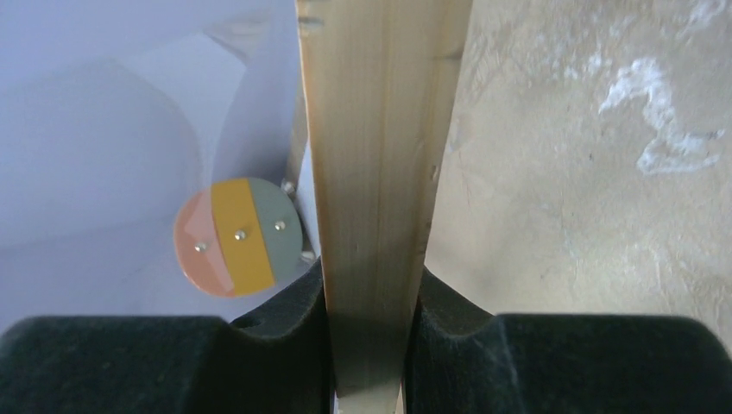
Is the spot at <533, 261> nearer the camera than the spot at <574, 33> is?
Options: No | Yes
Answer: No
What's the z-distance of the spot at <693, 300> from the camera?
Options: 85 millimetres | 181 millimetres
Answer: 181 millimetres
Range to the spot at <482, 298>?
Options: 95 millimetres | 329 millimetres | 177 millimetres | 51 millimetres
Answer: 329 millimetres
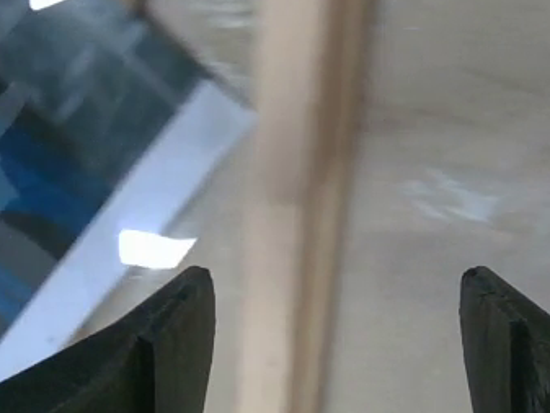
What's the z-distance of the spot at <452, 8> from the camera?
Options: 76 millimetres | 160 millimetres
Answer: 160 millimetres
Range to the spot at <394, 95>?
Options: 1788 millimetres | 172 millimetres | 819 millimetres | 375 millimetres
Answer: 172 millimetres
